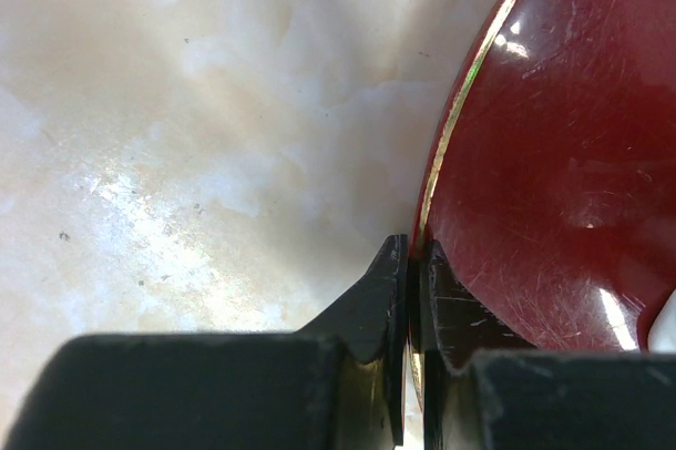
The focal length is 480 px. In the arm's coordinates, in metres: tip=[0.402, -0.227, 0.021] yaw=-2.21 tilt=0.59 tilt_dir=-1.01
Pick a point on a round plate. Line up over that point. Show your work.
Round plate: at (668, 65)
Spot straight below the gripper: (410, 250)
Gap right in the image ~ 0.083 m
Gap up in the image ~ 0.056 m
Image right, in the arm's axes = (cos(yaw), sin(yaw)) = (cos(-2.21), sin(-2.21)) = (-0.597, -0.803)
Image up, in the arm's axes = (-sin(yaw), cos(yaw)) = (0.803, -0.597)
Move = gap right * image right + gap up * image up = 0.083 * (-0.597, -0.803) + 0.056 * (0.803, -0.597) = (-0.005, -0.100) m
New position = tip + move = (0.402, -0.227) + (-0.005, -0.100) = (0.397, -0.327) m
Length of the move = sqrt((-0.005)**2 + (-0.100)**2) = 0.100 m
Lined up before moving (within 0.02 m)? 0.100 >= 0.02, so no
